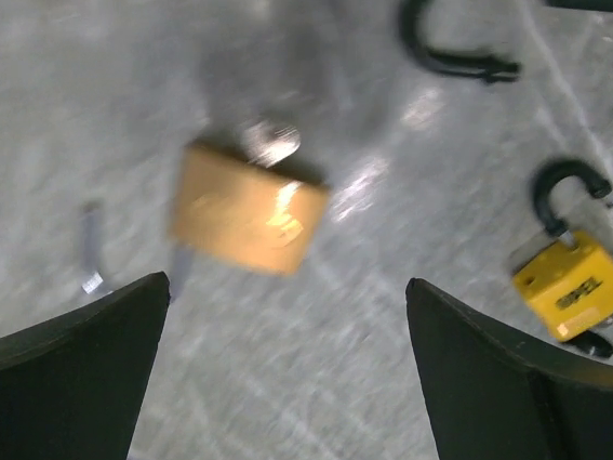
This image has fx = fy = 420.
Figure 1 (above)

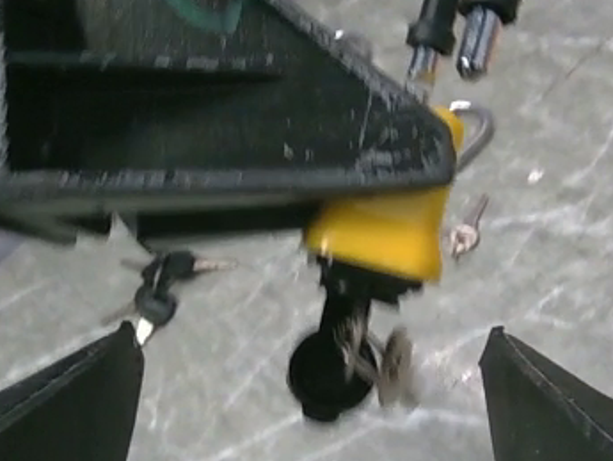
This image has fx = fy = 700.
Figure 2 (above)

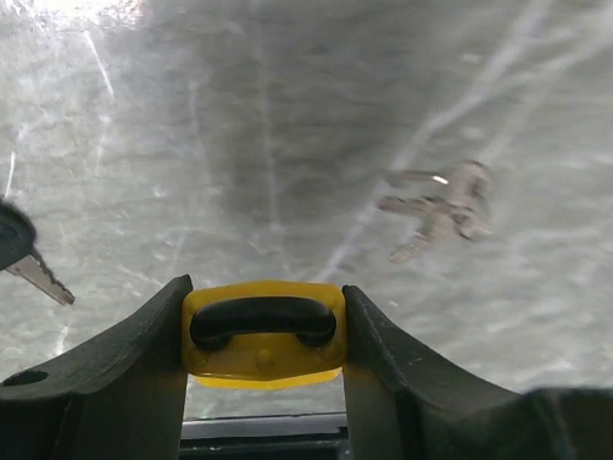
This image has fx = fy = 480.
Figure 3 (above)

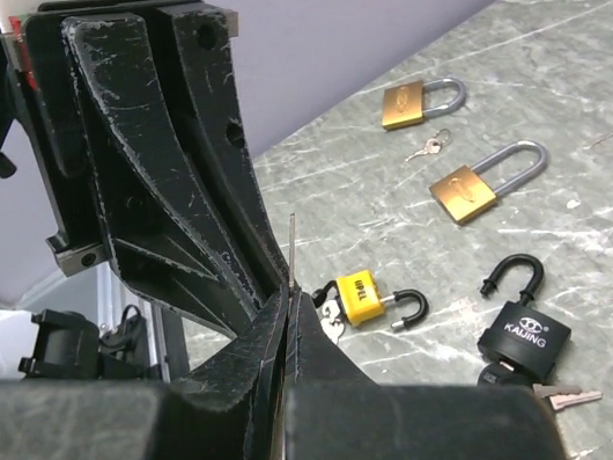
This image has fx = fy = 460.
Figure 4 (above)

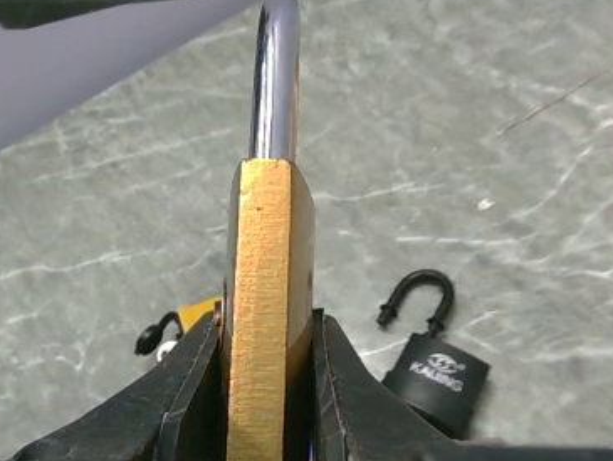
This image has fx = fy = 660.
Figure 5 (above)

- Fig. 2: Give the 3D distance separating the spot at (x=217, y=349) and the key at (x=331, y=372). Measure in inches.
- 13.8 inches
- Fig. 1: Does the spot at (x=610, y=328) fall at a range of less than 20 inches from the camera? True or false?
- True
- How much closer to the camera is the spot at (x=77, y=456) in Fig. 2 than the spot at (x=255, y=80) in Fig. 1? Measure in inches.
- 2.7 inches
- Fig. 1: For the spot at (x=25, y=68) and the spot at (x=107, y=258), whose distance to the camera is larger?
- The spot at (x=107, y=258)
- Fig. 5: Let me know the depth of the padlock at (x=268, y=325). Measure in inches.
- 4.3 inches
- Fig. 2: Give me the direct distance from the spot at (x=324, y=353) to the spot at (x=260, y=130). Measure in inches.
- 2.5 inches
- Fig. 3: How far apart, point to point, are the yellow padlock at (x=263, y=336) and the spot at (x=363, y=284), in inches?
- 4.2 inches
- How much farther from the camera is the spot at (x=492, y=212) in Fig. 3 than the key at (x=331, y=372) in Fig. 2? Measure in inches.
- 1.3 inches
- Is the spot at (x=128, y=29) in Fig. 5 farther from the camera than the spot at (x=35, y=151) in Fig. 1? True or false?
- True
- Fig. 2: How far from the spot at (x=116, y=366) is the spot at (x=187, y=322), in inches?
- 16.0 inches
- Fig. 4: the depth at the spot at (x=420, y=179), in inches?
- 20.3 inches
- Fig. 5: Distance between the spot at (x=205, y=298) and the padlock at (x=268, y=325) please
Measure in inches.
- 15.2 inches
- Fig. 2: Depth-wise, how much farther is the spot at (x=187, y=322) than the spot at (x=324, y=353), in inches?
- 14.3 inches
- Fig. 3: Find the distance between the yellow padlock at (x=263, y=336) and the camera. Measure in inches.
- 5.0 inches
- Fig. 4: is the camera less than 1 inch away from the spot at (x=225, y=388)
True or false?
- False
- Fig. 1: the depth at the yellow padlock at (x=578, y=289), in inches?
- 8.1 inches
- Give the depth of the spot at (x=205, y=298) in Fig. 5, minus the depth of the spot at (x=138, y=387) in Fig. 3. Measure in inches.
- 16.0 inches
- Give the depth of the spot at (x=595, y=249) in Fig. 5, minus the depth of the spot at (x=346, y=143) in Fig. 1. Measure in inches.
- 9.9 inches
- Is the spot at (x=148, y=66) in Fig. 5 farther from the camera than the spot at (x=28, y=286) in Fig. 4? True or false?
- False
